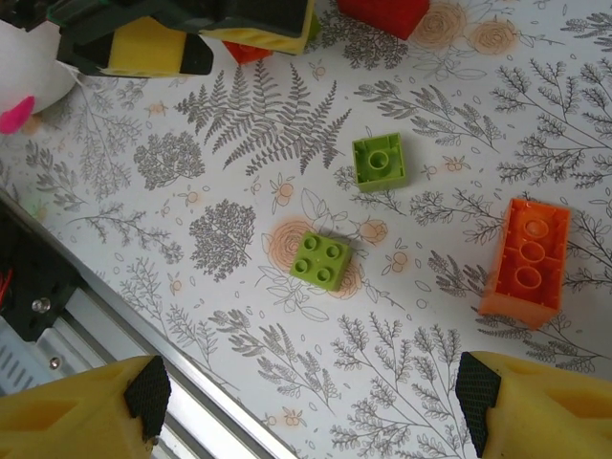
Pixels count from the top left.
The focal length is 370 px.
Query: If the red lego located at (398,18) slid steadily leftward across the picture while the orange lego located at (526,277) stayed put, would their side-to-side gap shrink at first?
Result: No
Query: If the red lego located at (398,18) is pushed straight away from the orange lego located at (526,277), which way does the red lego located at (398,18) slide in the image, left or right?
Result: Left
